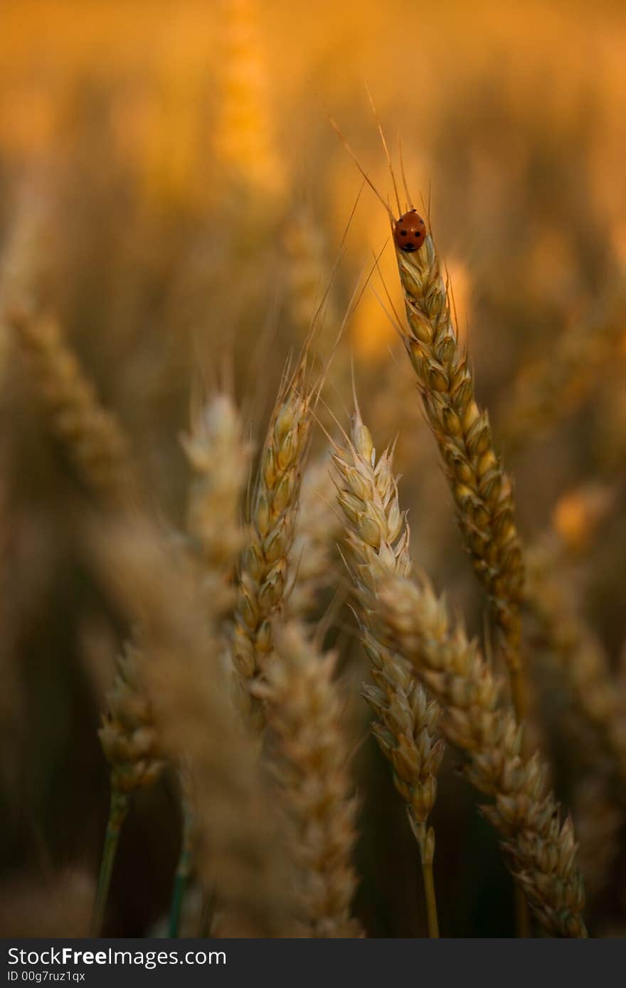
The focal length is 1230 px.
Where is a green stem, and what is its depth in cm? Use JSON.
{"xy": [109, 856], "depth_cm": 23.4}
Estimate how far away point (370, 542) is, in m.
0.219
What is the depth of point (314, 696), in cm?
19.5
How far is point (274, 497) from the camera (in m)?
0.221
